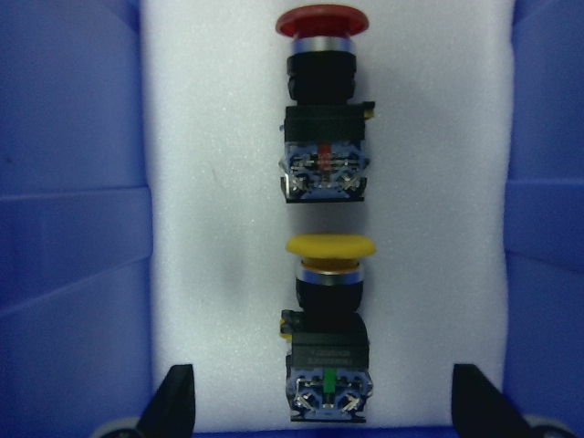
In the wrist cam view, is the red-capped button located at 315,20 up or down from where the gripper points, and by how much?
0.133 m up.
How far ahead of the fingertips, along the approach axis, is the red-capped button located at 315,20?
Approx. 0.018 m.
